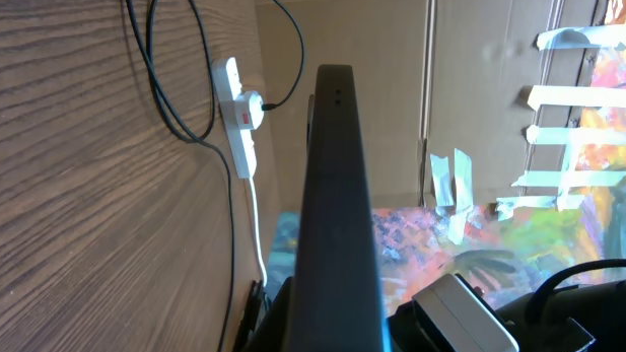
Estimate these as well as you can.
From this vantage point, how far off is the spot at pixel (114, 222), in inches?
9.9in.
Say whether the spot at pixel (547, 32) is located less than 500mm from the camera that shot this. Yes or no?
No.
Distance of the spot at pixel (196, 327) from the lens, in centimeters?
38.6cm.
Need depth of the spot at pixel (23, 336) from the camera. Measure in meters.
0.174m.
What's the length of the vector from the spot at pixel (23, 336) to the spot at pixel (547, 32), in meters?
1.123m.
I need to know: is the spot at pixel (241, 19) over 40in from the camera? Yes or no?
No.
